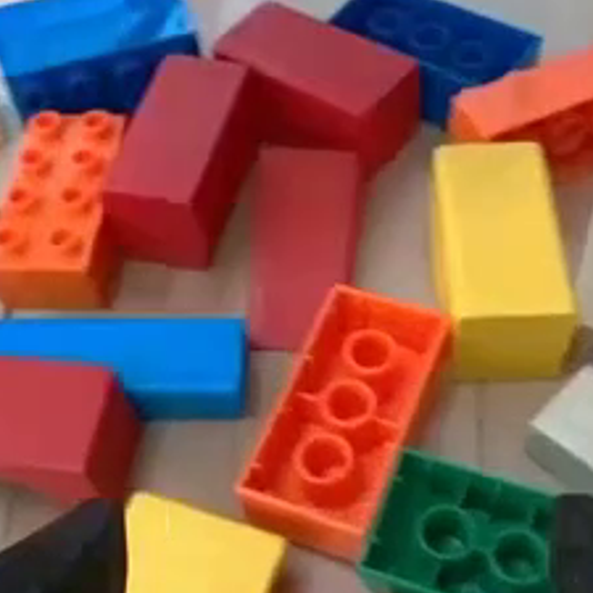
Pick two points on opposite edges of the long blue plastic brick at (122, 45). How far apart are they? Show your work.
Real size ≈ 6.2 cm
Opposite edges: (3, 72), (193, 29)
Apparent size = sqrt((193 - 3)^2 + (72 - 29)^2) = 195 px
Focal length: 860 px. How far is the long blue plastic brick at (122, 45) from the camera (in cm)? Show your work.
Depth = focal length * real size / apparent size = 860 * 6.2 / 195 = 27.3 cm
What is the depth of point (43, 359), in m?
0.212
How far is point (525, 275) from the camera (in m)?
0.215
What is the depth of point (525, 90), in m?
0.247
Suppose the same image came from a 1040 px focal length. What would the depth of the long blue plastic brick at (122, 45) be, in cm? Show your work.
Depth = focal length * real size / apparent size = 1040 * 6.2 / 195 = 33.1 cm
